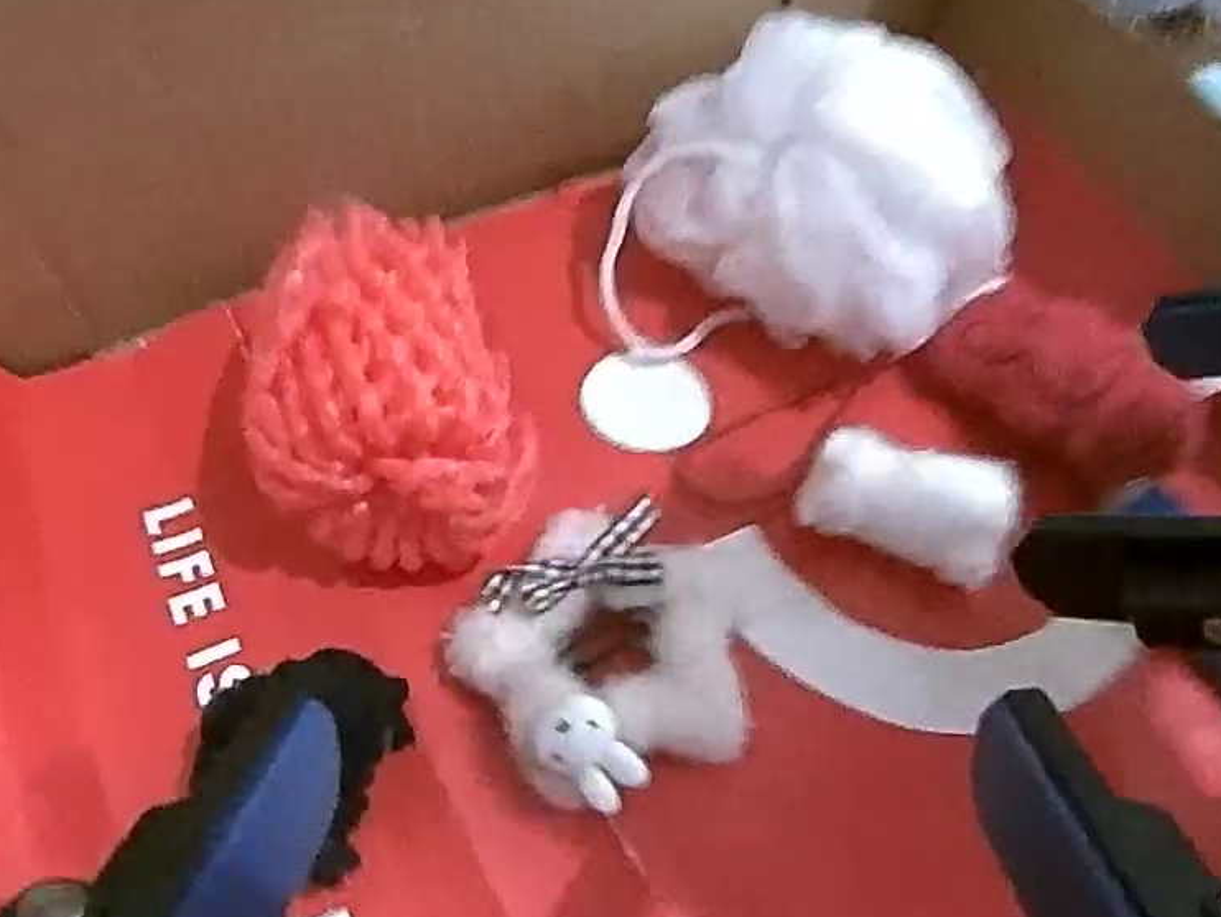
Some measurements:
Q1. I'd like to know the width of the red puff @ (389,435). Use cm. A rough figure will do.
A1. 5cm

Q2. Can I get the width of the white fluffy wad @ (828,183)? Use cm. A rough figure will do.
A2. 9cm

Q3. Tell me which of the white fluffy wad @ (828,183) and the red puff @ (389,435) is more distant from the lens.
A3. the white fluffy wad

